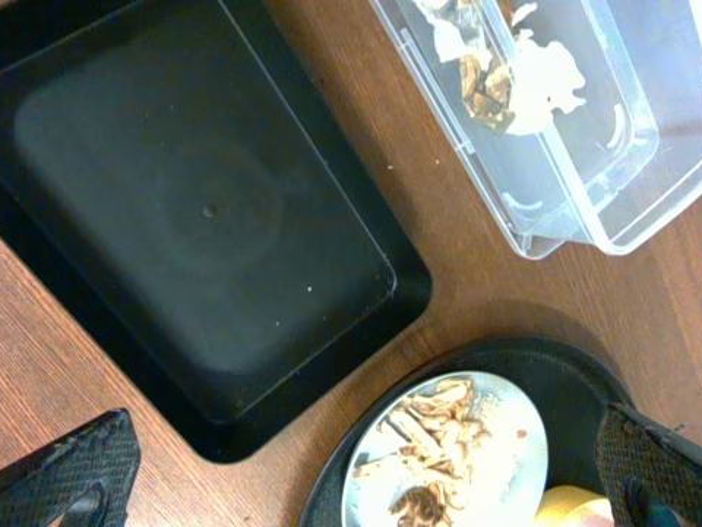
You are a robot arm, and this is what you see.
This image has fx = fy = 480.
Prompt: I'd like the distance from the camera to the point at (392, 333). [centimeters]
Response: ~33.9 centimeters

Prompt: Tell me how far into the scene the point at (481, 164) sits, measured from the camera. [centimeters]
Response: ~37.4 centimeters

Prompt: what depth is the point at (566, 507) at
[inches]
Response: ~15.5 inches

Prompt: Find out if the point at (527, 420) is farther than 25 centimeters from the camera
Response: yep

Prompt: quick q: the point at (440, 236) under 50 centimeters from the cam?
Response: yep

